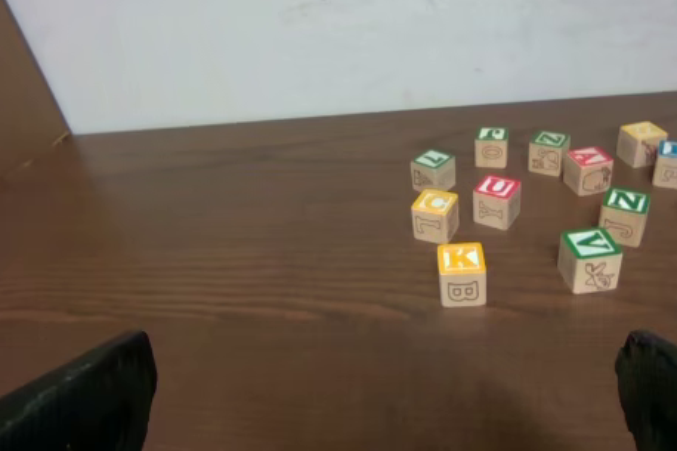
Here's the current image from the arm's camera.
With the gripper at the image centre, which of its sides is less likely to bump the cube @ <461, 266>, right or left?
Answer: left
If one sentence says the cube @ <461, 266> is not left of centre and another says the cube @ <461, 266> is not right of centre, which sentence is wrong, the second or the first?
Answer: the second
